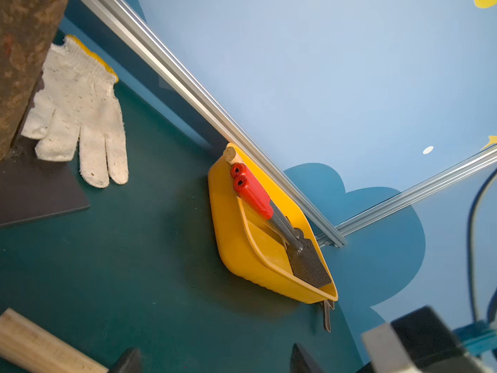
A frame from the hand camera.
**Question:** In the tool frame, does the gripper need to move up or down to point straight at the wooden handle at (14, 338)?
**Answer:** down

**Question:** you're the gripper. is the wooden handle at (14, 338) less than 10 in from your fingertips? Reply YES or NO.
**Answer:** YES

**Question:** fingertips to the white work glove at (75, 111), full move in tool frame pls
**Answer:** left by 6.1 in, up by 2.6 in and forward by 8.7 in

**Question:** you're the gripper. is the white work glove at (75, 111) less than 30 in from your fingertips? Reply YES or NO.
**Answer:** YES

